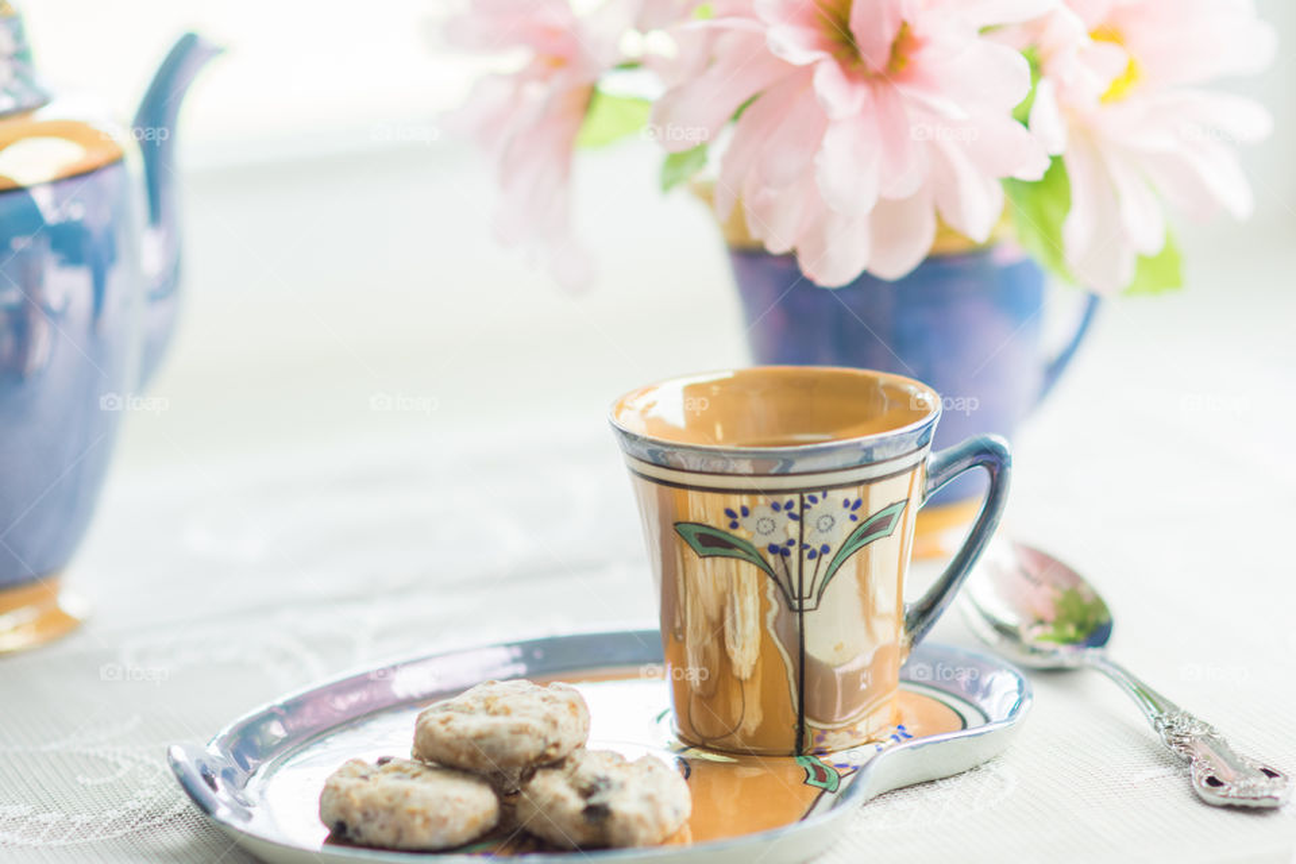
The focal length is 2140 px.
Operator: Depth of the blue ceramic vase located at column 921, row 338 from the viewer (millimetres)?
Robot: 606 millimetres.
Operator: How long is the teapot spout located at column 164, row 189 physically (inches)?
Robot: About 4.1 inches.
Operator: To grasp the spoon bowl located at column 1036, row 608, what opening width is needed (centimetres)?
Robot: Close to 2.8 centimetres.
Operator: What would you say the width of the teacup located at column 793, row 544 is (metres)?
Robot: 0.074 metres wide.
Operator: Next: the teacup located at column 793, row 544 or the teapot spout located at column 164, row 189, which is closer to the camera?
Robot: The teacup sits closer.
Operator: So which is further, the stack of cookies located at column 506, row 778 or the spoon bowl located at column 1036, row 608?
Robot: I'd go with the spoon bowl.
